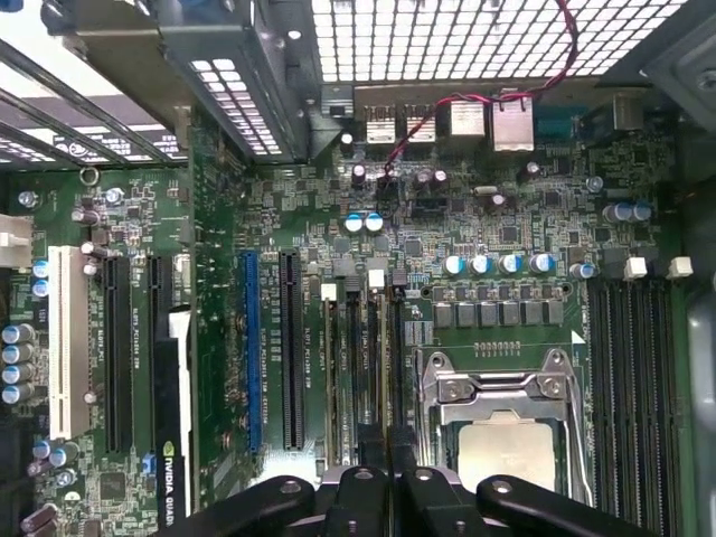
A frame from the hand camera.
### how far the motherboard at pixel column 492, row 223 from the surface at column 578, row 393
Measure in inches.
I'd say 3.5 inches.

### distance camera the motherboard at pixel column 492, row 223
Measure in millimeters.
Around 210 millimeters.

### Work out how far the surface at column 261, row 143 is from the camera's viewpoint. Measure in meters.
Depth: 0.183 meters.

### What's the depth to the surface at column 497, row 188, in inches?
I'd say 8.2 inches.

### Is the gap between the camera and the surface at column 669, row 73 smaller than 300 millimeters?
Yes

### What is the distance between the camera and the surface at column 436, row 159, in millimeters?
Roughly 209 millimeters.

